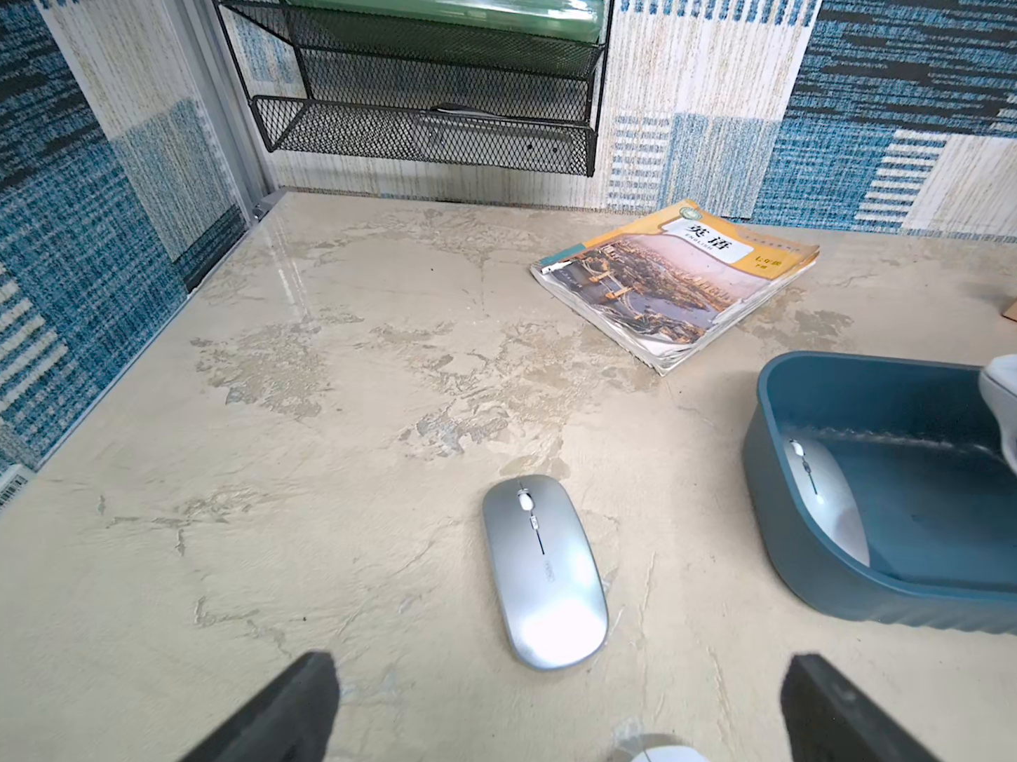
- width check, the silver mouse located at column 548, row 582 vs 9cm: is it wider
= no
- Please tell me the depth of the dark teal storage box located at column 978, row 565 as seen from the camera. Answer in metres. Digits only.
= 0.294
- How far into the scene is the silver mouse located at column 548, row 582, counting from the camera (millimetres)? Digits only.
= 249
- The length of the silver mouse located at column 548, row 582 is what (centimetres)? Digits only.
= 10.3
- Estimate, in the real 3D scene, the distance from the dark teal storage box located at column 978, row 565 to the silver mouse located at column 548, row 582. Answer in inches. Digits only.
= 10.7
